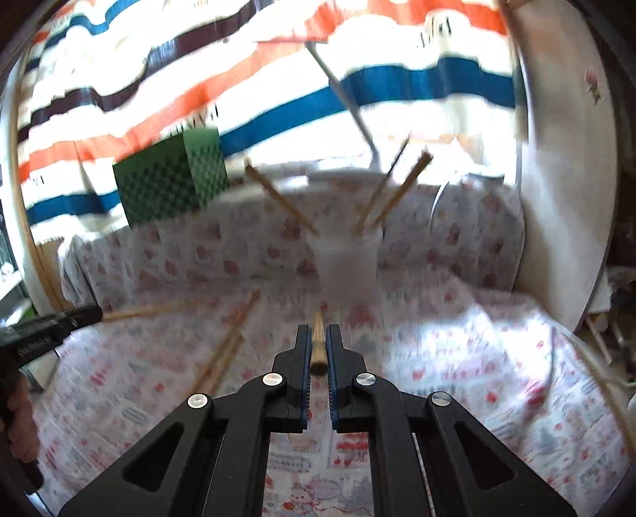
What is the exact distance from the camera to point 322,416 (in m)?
0.185

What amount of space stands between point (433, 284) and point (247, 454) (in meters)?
0.349

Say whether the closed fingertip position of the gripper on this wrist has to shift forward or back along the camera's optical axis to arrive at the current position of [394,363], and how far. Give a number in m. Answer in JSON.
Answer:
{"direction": "forward", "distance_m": 0.098}

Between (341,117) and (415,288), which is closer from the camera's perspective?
(415,288)

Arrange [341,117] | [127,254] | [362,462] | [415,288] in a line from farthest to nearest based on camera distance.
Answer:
[127,254] → [341,117] → [415,288] → [362,462]

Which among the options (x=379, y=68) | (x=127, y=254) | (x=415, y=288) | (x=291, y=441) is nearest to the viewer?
(x=291, y=441)

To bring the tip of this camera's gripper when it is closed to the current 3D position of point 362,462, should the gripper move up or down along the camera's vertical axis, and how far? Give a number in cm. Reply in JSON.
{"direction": "down", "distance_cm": 11.1}

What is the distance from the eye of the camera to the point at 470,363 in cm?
20.4

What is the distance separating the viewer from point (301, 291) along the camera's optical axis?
37.2cm

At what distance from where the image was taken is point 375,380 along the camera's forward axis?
7.9cm

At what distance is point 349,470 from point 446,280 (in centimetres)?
29.1

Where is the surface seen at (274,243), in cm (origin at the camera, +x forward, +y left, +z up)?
(38.5, 6.9, 3.9)

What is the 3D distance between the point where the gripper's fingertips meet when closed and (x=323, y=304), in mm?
209

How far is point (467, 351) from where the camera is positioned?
0.219m

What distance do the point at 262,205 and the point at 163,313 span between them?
0.815 feet

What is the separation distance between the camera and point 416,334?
259mm

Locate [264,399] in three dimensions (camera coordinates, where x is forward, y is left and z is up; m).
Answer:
(0.070, 0.017, -0.043)

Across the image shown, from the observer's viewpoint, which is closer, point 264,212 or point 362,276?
point 362,276

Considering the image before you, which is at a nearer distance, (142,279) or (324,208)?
(324,208)

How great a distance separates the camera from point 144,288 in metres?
0.433

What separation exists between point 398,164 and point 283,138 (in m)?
0.215

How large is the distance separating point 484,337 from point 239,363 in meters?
0.283

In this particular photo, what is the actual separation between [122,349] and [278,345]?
0.255m

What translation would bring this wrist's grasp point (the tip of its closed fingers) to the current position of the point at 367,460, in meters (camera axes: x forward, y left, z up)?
(0.012, -0.037, -0.110)

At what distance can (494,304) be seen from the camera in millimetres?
281

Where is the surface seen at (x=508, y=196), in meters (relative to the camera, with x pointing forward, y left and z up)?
(0.296, -0.312, 0.118)

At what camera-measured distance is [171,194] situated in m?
0.323
